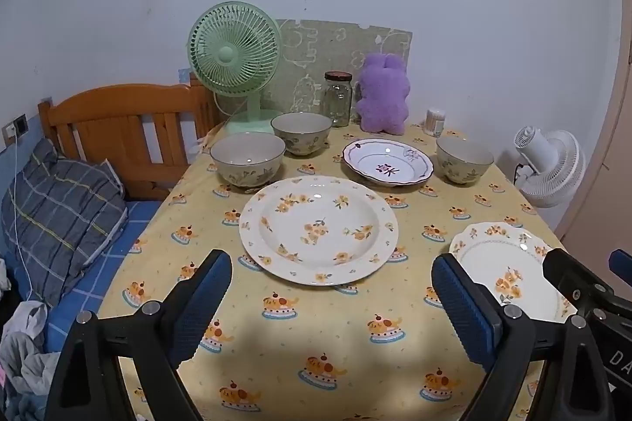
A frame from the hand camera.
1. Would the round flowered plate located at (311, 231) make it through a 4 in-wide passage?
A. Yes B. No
B
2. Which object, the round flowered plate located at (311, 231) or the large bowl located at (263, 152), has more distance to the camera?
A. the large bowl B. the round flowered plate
A
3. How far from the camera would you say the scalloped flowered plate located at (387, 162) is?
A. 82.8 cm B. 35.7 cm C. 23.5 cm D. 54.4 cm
D
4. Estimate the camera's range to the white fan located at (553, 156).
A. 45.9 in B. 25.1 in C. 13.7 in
B
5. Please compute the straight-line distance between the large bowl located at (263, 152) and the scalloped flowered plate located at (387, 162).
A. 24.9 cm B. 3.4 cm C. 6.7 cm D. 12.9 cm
A
